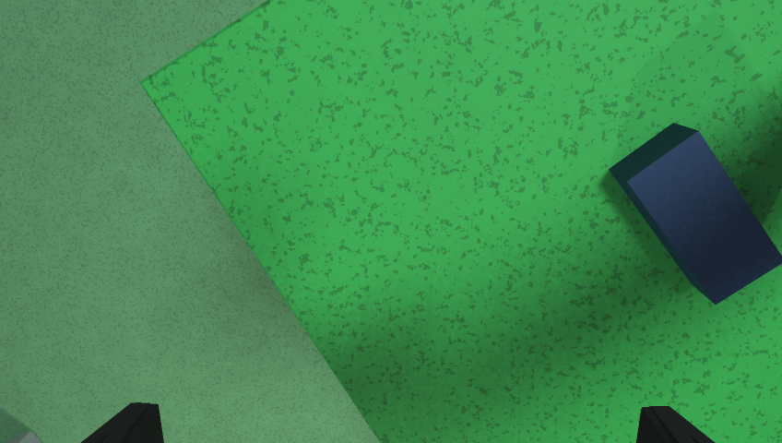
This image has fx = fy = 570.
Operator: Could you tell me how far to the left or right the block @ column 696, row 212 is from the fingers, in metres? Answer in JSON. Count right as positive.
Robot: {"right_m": 0.166}
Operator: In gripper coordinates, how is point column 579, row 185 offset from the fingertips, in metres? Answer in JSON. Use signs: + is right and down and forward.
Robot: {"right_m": 0.110, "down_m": 0.000, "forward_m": 0.230}
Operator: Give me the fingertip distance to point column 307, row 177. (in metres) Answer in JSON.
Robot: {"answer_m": 0.241}
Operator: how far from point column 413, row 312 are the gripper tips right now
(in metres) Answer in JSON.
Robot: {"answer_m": 0.249}
